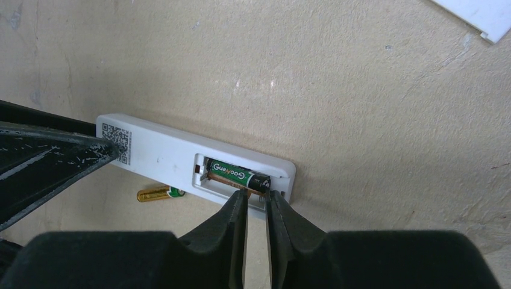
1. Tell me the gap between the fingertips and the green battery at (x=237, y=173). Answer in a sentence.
From the fingertips, the distance to the green battery at (x=237, y=173) comes to 0.018m.
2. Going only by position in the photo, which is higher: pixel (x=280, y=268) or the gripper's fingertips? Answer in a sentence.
In the photo, the gripper's fingertips appear higher than pixel (x=280, y=268).
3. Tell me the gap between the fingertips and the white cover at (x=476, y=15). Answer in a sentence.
From the fingertips, the distance to the white cover at (x=476, y=15) comes to 0.135m.
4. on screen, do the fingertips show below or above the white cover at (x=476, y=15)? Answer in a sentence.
The fingertips appear below the white cover at (x=476, y=15) in the 2D image.
